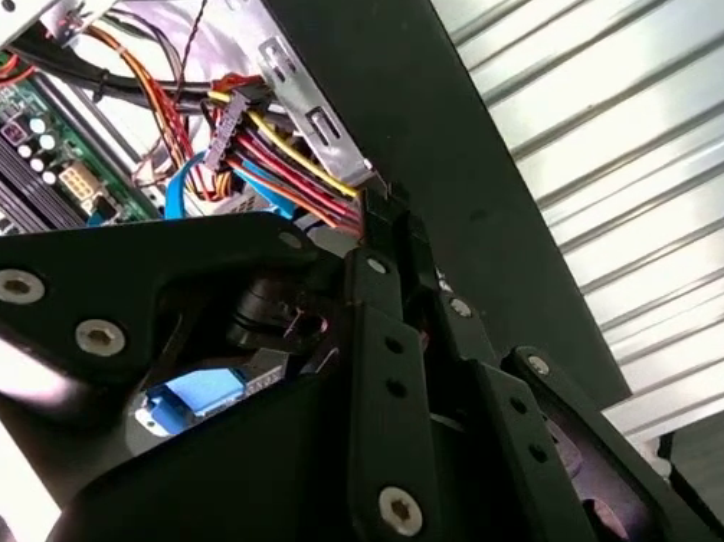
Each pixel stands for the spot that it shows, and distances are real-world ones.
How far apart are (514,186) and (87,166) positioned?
0.253m

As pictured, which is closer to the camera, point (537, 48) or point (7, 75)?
point (7, 75)

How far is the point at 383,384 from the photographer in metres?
0.083

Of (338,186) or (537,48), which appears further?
(537,48)

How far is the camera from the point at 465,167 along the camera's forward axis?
16.8 centimetres

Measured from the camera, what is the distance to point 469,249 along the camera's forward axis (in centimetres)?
18.3

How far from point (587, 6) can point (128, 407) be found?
323mm

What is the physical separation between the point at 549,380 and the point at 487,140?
3.00 inches

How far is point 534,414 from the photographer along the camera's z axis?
9.5 cm

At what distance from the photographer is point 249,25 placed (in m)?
0.149

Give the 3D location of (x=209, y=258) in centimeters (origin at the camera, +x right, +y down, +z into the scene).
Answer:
(-2.6, -0.2, 9.6)

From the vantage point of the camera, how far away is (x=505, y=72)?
0.325m

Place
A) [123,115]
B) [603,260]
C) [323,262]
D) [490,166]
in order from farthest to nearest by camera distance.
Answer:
[603,260] > [123,115] > [490,166] > [323,262]

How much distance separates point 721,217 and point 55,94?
420 millimetres

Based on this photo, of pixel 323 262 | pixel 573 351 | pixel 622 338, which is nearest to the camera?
pixel 323 262

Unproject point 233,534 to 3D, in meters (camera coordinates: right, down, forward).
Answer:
(-0.014, 0.028, 0.061)

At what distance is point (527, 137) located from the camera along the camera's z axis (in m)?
0.347

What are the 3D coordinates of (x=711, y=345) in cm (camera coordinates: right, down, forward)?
(26.3, 5.6, 43.6)

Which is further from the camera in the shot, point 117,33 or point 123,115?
point 123,115

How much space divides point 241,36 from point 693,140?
30.9 cm

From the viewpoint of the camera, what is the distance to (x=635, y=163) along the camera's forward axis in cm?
35.9

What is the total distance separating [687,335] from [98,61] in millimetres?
437

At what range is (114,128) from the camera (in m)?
0.320
